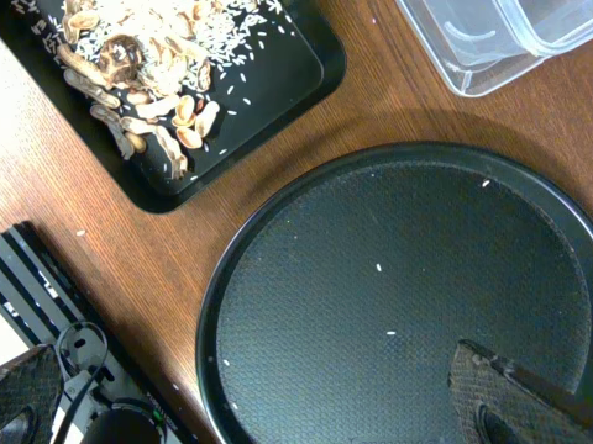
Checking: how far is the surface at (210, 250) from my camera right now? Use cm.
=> 34.3 cm
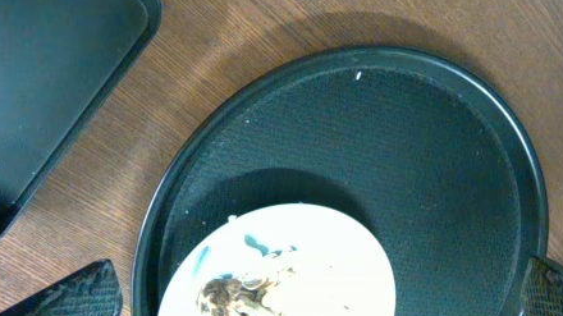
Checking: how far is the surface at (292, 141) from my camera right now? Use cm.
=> 32.1 cm
